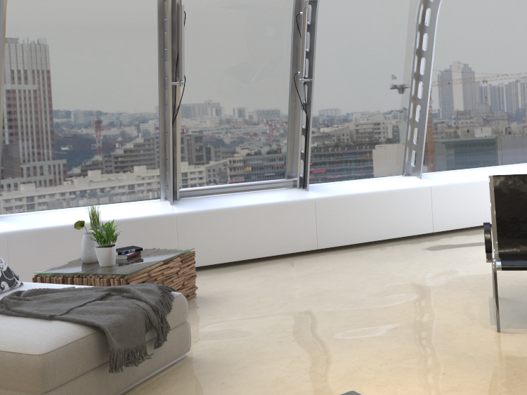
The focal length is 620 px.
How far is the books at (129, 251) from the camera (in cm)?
528.8
